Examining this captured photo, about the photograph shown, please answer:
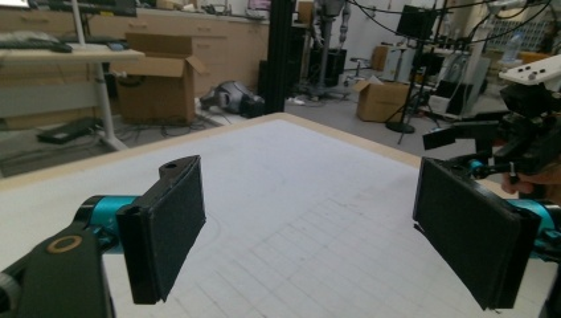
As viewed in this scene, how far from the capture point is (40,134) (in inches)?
72.50

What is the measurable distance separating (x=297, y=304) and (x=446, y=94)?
3.491 meters

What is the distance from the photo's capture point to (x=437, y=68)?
11.282 ft

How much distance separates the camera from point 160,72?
203.5 centimetres

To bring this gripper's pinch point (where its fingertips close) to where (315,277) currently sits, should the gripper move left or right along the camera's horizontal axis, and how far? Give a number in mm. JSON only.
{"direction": "right", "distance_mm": 22}

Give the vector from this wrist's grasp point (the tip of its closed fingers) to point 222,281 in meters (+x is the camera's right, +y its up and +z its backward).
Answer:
(-0.059, -0.097, -0.130)

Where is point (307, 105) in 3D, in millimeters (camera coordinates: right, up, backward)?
(304, 607, -3252)

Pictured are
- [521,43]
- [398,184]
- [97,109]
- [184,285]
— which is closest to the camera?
[184,285]

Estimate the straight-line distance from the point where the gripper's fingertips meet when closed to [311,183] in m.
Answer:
0.294

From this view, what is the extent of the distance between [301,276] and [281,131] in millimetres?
364

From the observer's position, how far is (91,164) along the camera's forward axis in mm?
401

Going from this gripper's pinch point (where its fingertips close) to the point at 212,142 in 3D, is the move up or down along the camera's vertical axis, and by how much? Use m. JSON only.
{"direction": "up", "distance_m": 0.037}

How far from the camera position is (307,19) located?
355.3 cm

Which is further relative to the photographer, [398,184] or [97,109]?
[97,109]

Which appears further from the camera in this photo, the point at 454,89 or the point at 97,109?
the point at 454,89

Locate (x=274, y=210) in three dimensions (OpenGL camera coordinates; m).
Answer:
(-0.007, -0.060, -0.341)

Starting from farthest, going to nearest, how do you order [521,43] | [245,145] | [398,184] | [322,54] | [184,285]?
1. [322,54]
2. [521,43]
3. [245,145]
4. [398,184]
5. [184,285]

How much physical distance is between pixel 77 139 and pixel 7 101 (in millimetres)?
490

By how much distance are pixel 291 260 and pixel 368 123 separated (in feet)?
8.878

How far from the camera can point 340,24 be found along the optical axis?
144.30 inches

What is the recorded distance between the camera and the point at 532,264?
294mm

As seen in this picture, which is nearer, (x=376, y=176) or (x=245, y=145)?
(x=376, y=176)

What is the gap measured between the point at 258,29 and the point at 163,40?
1.245 m

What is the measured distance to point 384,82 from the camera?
280.8cm

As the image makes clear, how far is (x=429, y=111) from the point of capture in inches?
118.40

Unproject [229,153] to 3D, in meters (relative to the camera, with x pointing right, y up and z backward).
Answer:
(-0.084, 0.010, -0.474)

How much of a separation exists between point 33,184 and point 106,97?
5.313 feet
